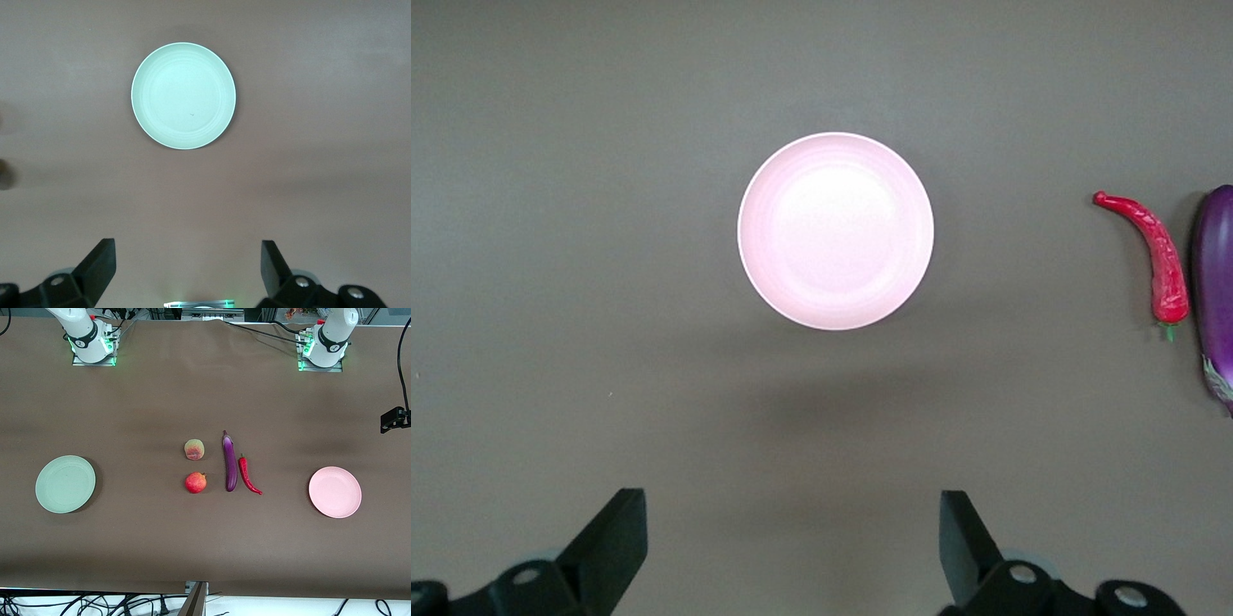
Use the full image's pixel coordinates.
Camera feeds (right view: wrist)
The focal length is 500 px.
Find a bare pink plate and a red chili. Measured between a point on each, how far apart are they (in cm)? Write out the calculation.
Bare pink plate: pixel (835, 232), depth ~ 51.5 cm
Red chili: pixel (1155, 250), depth ~ 50.8 cm
Difference in the image plane ~ 33.0 cm
Depth difference = 51.5 - 50.8 = 0.7 cm
Total distance = sqrt(difference in the image plane**2 + depth difference**2) = sqrt(33.0**2 + 0.7**2) = 33.0 cm
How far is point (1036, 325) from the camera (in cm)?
53.6
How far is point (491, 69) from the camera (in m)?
0.502
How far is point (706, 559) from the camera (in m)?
0.594
